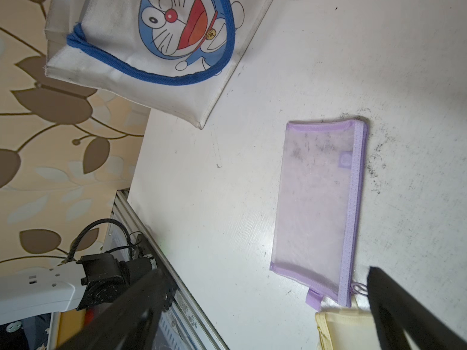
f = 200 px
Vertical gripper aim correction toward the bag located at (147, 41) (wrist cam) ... up
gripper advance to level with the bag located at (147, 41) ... 25 centimeters
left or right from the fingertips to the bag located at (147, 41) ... left
